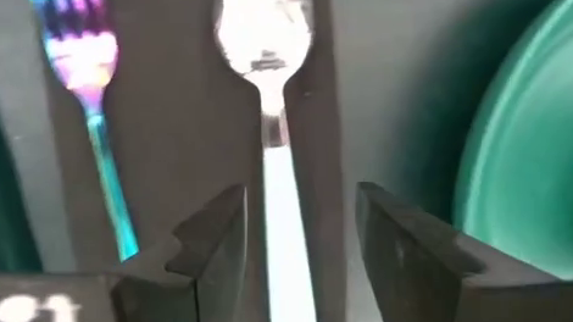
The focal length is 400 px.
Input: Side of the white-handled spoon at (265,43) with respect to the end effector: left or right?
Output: Left.
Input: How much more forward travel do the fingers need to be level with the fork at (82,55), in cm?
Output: Roughly 6.0 centimeters.
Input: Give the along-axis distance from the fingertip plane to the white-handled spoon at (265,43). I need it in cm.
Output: Roughly 7.0 centimeters.
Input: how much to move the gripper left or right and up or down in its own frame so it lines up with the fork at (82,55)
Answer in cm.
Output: Left by 8.5 centimeters; up by 3.1 centimeters.
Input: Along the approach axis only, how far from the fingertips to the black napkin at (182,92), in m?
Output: Roughly 0.067 meters.
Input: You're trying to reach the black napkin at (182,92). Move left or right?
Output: Left.
